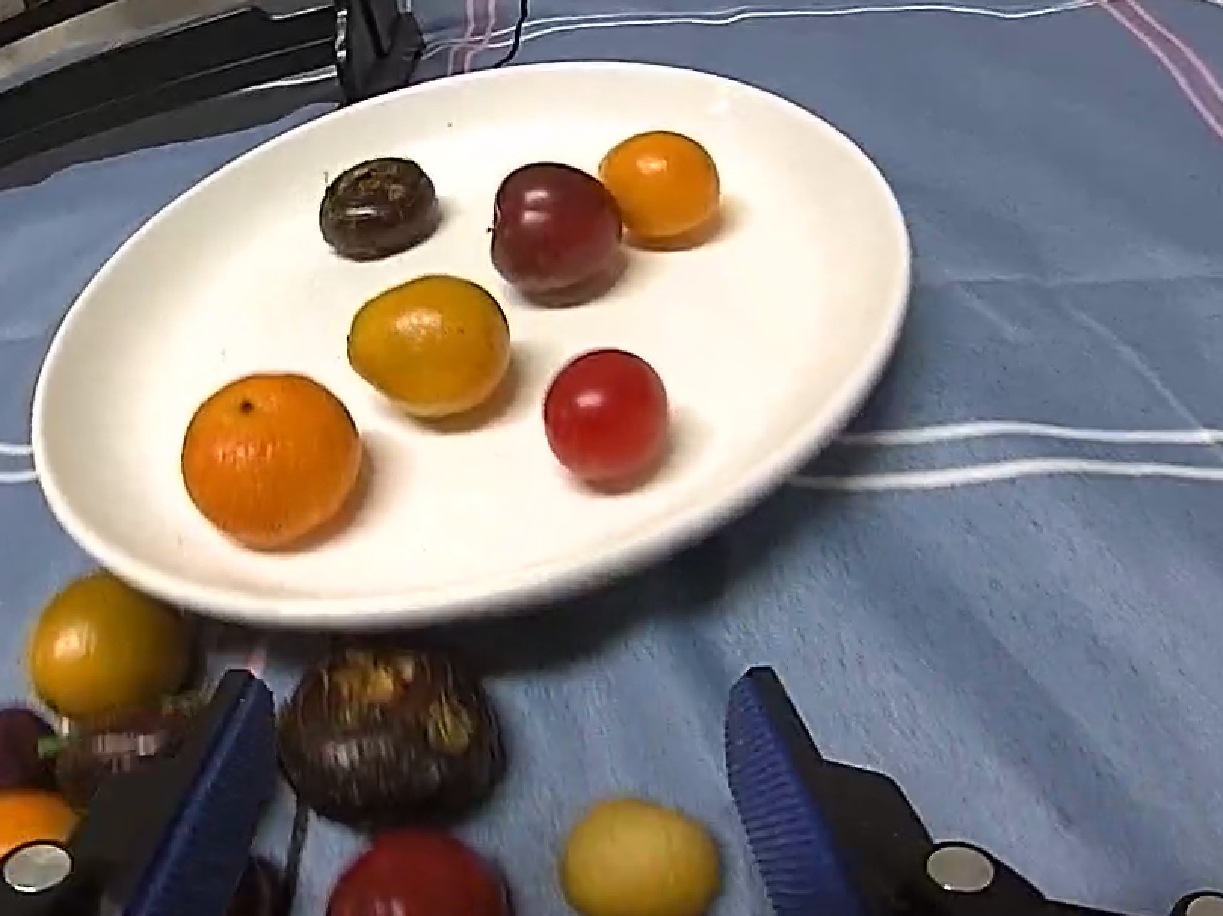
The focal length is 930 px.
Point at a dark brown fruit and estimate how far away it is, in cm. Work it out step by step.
Pixel: (381, 205)
Edges: (321, 227), (436, 189)
Span in the image = sqrt((436 - 321)^2 + (227 - 189)^2) = 121 px
True span: about 4.2 cm
Distance from the camera = focal length * true span / span in the image = 930 * 4.2 / 121 = 32.3 cm
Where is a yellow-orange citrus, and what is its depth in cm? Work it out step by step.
Pixel: (431, 346)
Edges: (346, 349), (512, 349)
Span in the image = 512 - 346 = 166 px
True span: about 4.4 cm
Distance from the camera = focal length * true span / span in the image = 930 * 4.4 / 166 = 24.7 cm
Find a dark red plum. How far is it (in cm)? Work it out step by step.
Pixel: (554, 228)
Edges: (556, 165), (556, 304)
Span in the image = 304 - 165 = 139 px
True span: about 4.1 cm
Distance from the camera = focal length * true span / span in the image = 930 * 4.1 / 139 = 27.4 cm
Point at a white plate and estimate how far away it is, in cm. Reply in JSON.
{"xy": [814, 270], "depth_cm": 25.1}
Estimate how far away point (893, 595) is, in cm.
18.6
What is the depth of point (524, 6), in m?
0.482
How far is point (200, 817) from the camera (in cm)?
8.6
